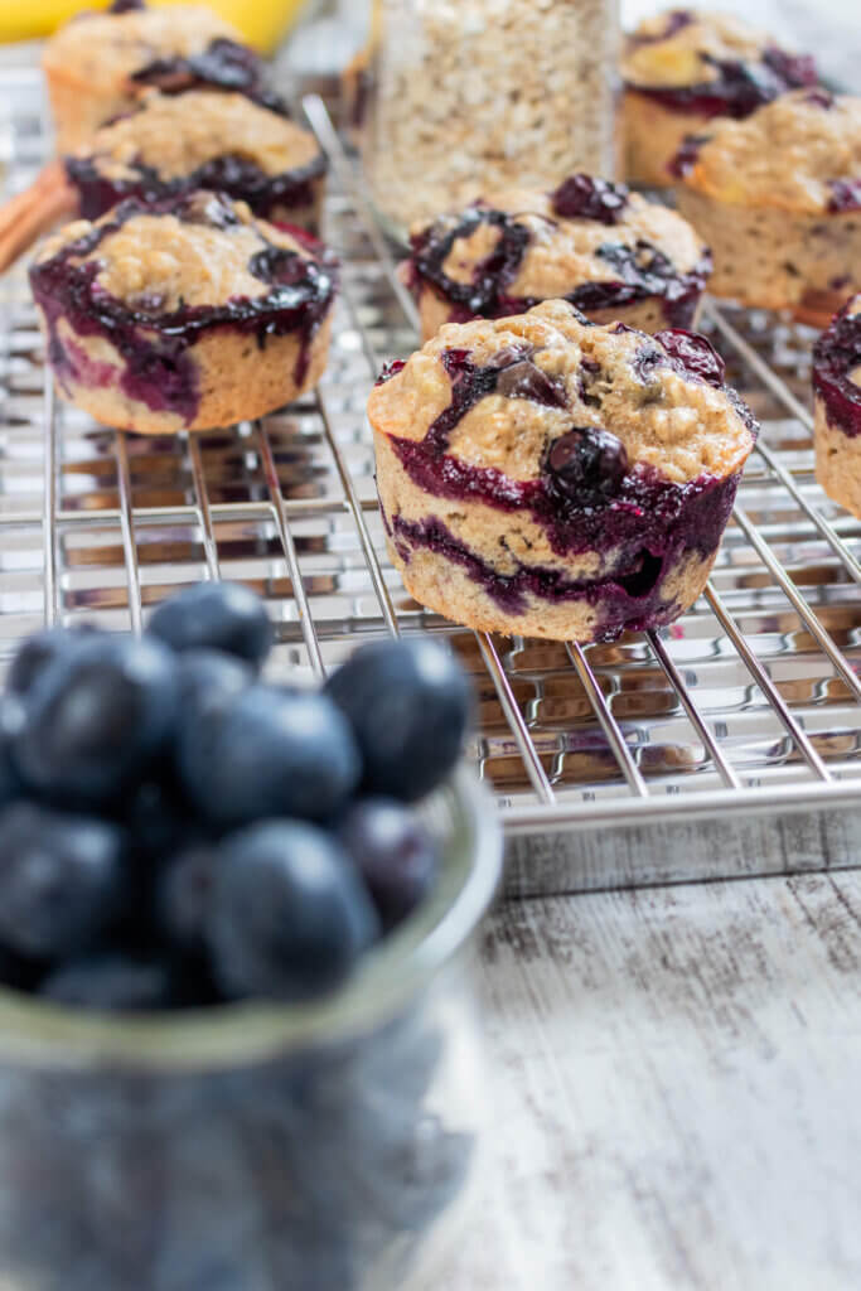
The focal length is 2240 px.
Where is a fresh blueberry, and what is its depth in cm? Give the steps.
Pixel: (269, 757)
Endpoints: (178, 762), (358, 752)
Span in pixels = √((358 − 178)² + (762 − 752)²) = 180 px
Real span ≈ 1.9 cm
Depth = focal length × real span / span in pixels = 2240 × 1.9 / 180 = 23.6 cm
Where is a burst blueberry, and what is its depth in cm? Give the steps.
Pixel: (588, 464)
Endpoints: (547, 463), (627, 465)
Span in pixels = √((627 − 547)² + (465 − 463)²) = 80 px
Real span ≈ 1.2 cm
Depth = focal length × real span / span in pixels = 2240 × 1.2 / 80 = 33.6 cm
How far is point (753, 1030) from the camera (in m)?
0.303
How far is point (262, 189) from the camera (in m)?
0.479
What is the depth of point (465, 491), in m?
0.355
